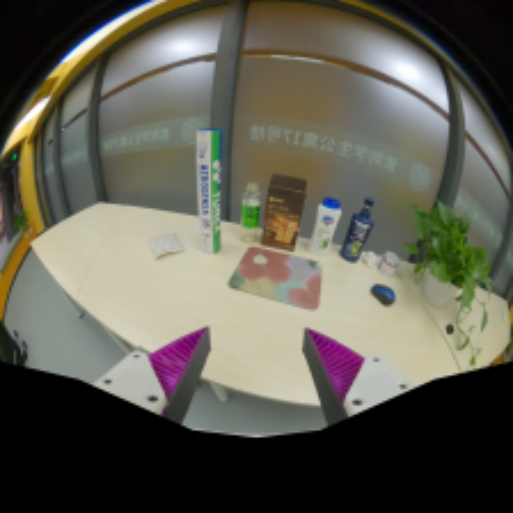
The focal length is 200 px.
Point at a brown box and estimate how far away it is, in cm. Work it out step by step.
Position in the image: (285, 211)
Edges: (266, 208), (302, 216)
Span in the image = sqrt((302 - 266)^2 + (216 - 208)^2) = 37 px
True span: about 11.4 cm
Distance = focal length * true span / span in the image = 200 * 11.4 / 37 = 61.6 cm
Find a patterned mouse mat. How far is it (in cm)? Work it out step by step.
Position in the image: (273, 275)
Edges: (239, 265), (318, 287)
Span in the image = sqrt((318 - 239)^2 + (287 - 265)^2) = 82 px
True span: about 24.8 cm
Distance = focal length * true span / span in the image = 200 * 24.8 / 82 = 60.5 cm
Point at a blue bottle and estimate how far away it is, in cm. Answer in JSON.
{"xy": [360, 227], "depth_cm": 58.8}
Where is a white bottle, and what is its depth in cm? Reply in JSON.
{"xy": [328, 223], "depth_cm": 60.7}
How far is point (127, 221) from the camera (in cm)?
79.1
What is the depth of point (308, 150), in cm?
66.1
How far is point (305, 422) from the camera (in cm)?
76.4
